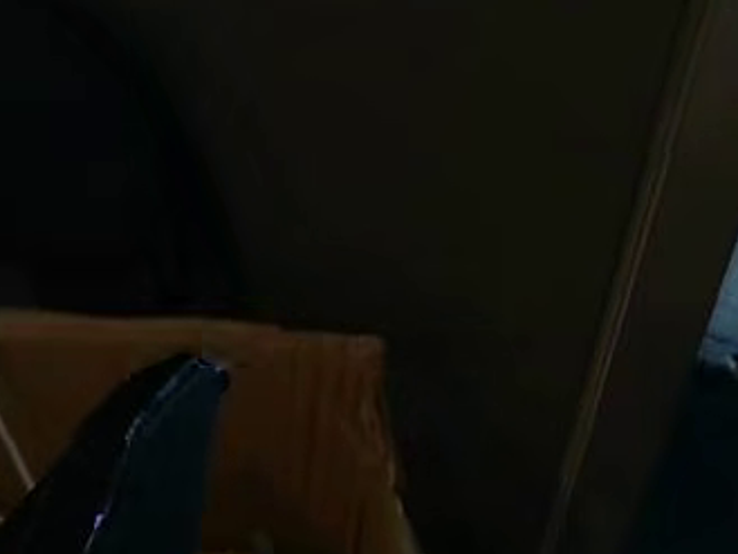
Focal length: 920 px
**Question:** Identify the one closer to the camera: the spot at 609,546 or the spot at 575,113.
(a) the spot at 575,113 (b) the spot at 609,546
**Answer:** (a)

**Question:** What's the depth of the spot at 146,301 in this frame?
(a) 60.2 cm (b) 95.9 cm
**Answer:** (a)

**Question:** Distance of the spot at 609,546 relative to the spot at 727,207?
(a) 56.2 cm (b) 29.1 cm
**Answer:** (b)

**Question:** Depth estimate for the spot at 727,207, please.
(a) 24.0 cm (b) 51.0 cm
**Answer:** (b)

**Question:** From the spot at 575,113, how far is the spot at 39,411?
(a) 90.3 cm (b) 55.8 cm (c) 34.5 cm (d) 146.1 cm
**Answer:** (c)

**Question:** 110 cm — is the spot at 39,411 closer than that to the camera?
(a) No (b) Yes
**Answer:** (b)

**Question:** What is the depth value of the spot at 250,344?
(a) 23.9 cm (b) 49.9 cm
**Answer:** (b)

